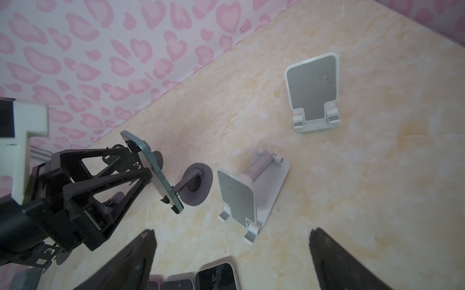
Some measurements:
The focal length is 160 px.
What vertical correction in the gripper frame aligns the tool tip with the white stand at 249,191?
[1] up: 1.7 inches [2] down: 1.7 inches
2
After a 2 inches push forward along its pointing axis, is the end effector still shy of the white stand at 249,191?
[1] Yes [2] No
1
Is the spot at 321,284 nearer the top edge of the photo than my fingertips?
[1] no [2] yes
1
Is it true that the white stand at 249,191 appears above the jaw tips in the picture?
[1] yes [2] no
1
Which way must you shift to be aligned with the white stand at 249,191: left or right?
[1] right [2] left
1
